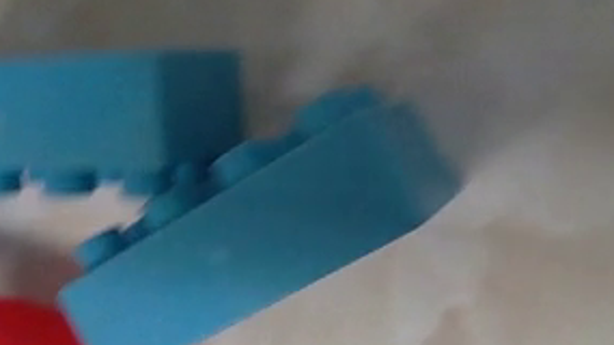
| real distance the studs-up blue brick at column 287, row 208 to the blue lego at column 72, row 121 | 4.0 cm. |
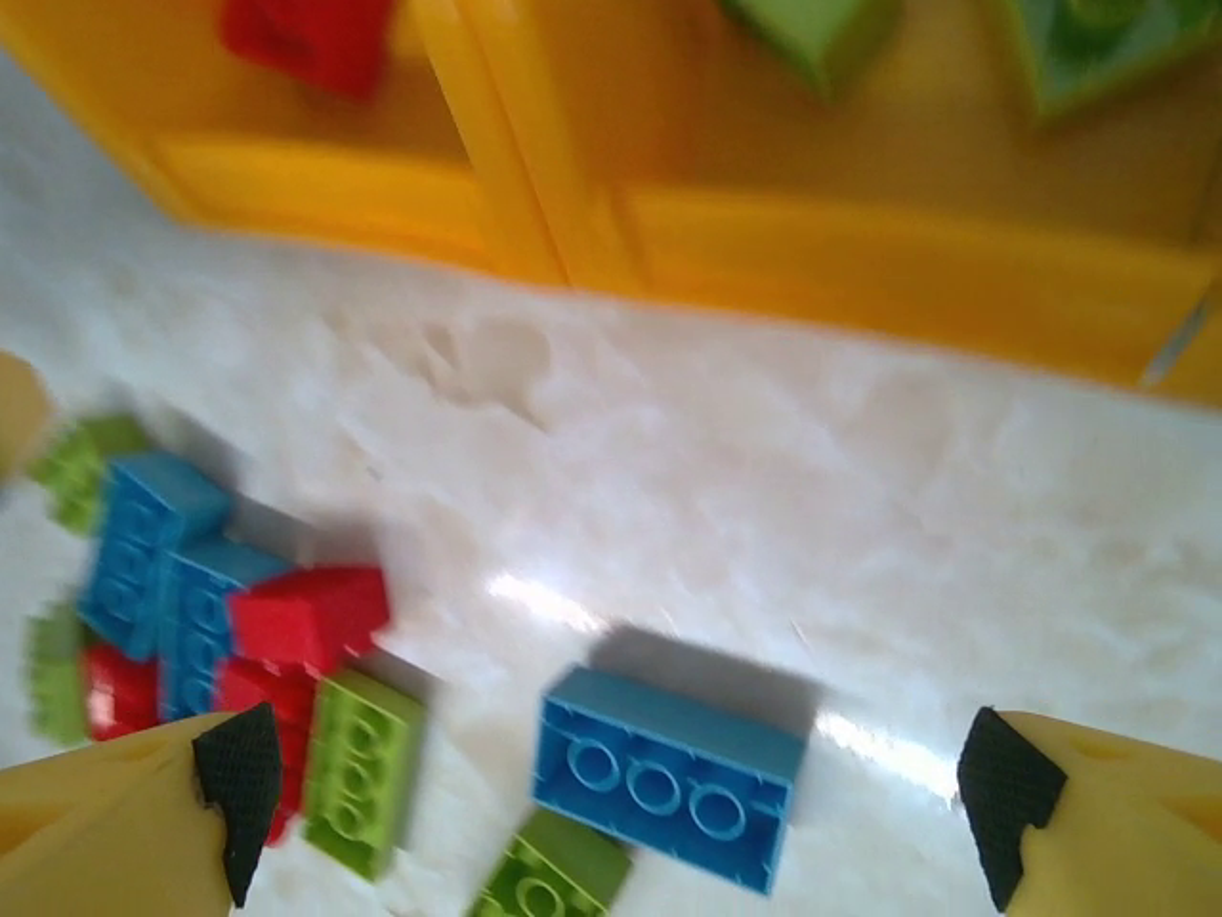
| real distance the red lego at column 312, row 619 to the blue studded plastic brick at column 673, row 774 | 10.4 cm. |
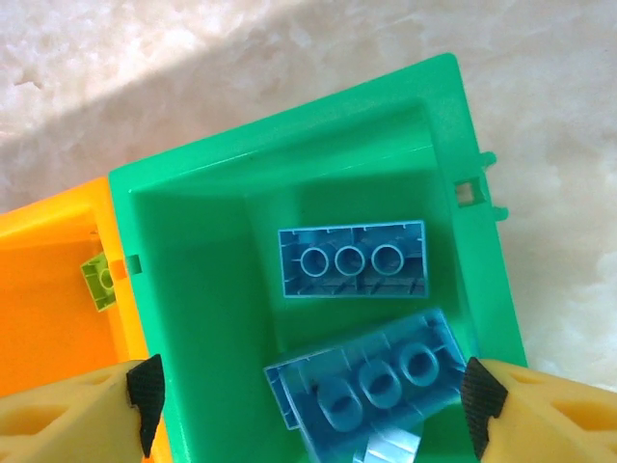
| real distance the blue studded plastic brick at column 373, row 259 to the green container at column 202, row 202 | 7.9 cm. |
